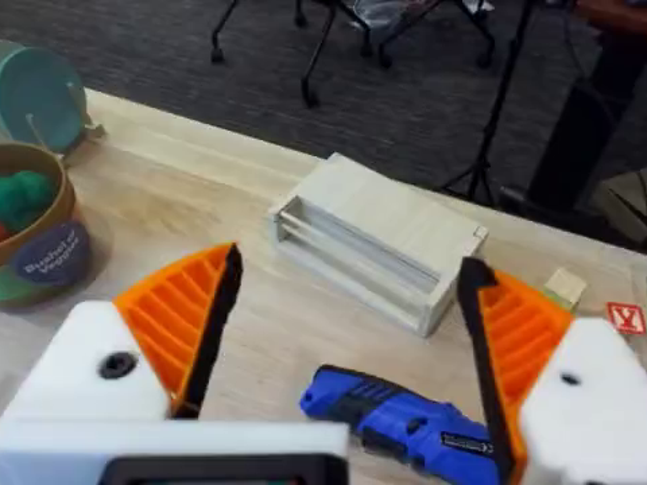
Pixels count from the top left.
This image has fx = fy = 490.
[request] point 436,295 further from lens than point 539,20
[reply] No.
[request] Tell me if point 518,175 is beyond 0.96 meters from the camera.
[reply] Yes.
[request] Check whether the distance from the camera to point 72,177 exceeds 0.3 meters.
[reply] Yes.
